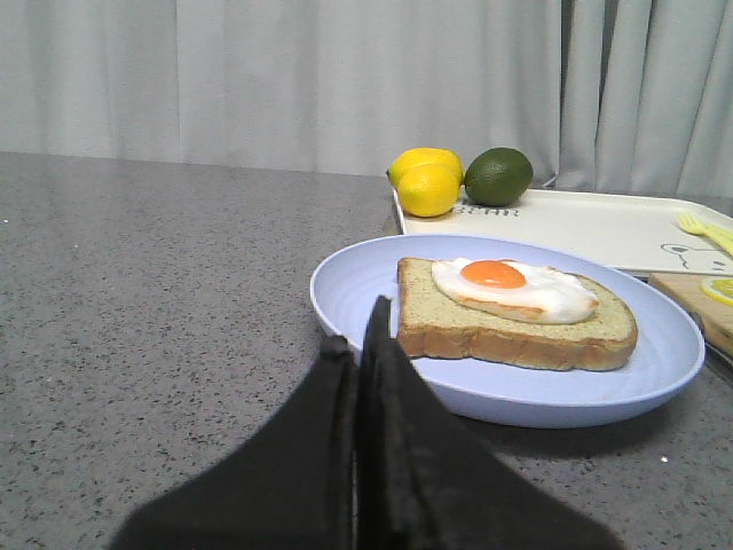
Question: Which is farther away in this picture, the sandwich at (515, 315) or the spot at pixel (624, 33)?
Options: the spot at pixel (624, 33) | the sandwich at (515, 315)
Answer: the spot at pixel (624, 33)

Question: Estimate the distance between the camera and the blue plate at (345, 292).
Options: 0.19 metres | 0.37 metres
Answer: 0.37 metres

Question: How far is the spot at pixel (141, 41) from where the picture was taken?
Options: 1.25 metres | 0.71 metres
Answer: 0.71 metres

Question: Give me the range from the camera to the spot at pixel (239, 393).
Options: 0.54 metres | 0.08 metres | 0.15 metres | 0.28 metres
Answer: 0.28 metres

